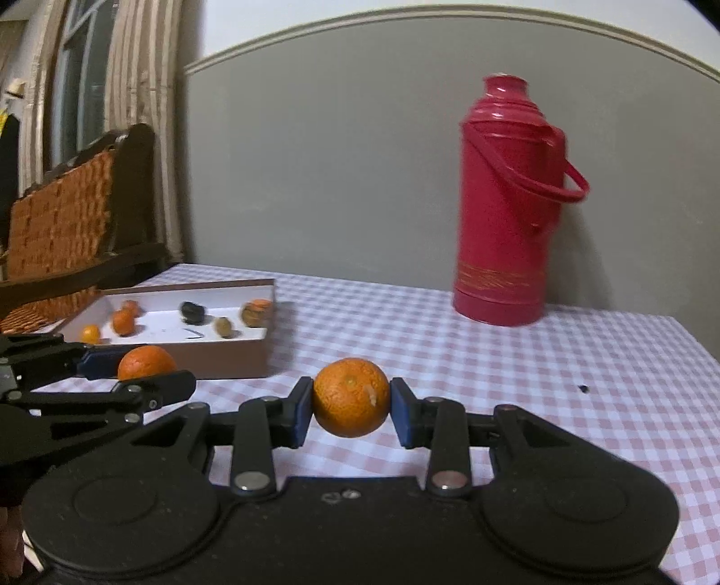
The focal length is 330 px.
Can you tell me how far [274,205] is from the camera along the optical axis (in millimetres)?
695

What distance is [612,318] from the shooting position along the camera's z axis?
1.457ft

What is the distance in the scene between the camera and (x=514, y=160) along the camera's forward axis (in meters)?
0.36

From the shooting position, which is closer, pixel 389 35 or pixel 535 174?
pixel 535 174

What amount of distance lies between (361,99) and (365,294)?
0.37 meters

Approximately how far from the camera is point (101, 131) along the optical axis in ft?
3.28

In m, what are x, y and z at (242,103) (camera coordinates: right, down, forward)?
(-0.253, -0.462, 0.637)

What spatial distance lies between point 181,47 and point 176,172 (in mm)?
391

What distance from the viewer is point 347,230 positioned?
65.3 centimetres

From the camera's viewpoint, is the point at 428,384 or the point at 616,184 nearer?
the point at 428,384

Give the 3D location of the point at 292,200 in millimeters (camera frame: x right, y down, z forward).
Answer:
(-127, -221, 676)

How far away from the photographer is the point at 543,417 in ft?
0.85

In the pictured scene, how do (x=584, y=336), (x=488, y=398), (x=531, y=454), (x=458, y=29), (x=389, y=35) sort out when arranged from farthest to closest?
(x=389, y=35) > (x=458, y=29) > (x=584, y=336) > (x=488, y=398) > (x=531, y=454)

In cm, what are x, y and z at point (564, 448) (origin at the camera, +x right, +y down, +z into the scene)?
(4.9, 3.3, 6.0)

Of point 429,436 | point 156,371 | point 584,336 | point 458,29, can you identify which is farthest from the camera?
point 458,29

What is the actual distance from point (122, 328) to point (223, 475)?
0.33m

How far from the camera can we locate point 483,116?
0.37 meters

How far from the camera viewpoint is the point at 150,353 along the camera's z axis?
0.17m

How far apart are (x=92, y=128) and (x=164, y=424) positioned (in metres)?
1.68

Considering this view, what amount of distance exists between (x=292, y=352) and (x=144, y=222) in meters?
0.65

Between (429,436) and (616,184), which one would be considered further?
(616,184)

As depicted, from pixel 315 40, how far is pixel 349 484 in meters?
0.75

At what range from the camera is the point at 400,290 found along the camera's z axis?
58.4 centimetres
